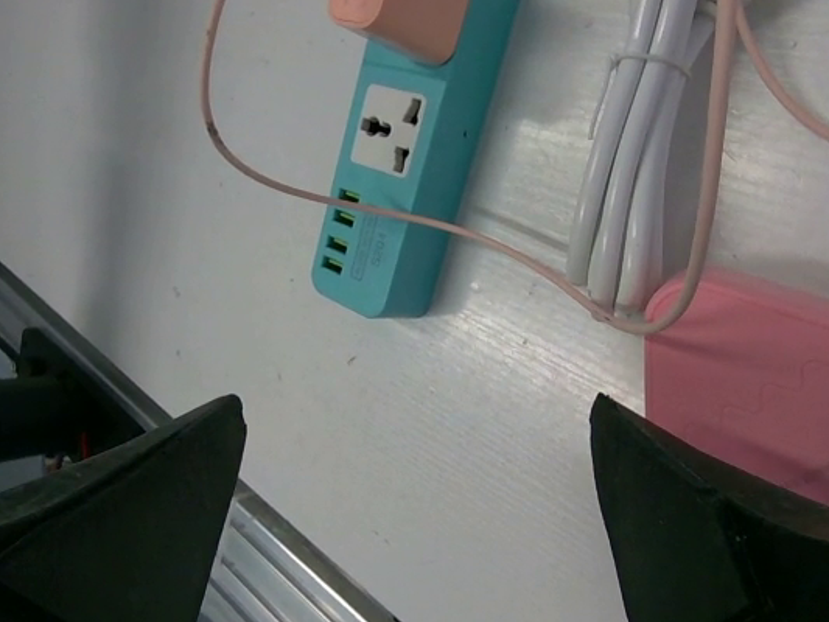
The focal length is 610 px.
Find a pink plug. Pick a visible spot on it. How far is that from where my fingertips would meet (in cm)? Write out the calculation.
Where the fingertips would meet: at (413, 411), depth ≈ 14.9 cm
Pink plug: at (411, 8), depth ≈ 20.7 cm
Forward = object depth - fingertip depth = 20.7 - 14.9 = 5.8 cm
Right of the fingertips ≈ -0.3 cm
Down from the fingertips ≈ -13.0 cm
Distance = √(forward² + right² + down²) = √(5.8² + (-0.3)² + (-13.0)²) = 14.2 cm
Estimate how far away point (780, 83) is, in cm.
19.4
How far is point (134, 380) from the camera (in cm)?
44.9
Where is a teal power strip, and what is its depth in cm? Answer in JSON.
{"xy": [417, 114], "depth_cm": 25.0}
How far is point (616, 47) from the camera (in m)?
0.226
